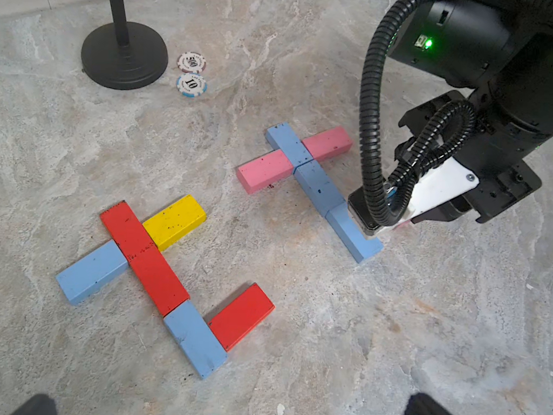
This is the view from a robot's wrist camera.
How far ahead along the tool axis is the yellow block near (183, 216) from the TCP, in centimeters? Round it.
26 centimeters.
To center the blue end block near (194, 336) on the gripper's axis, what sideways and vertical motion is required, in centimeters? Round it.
Left by 3 centimeters, then down by 16 centimeters.
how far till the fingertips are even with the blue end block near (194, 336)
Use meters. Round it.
0.17 meters.
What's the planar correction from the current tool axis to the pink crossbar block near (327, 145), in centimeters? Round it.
Right by 12 centimeters, then down by 6 centimeters.
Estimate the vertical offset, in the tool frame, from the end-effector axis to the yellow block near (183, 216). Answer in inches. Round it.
Down by 4 inches.
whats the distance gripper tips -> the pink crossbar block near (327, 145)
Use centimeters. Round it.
38 centimeters.
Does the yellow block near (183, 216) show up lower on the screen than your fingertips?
No.
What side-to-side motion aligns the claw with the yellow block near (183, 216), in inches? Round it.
Left by 2 inches.
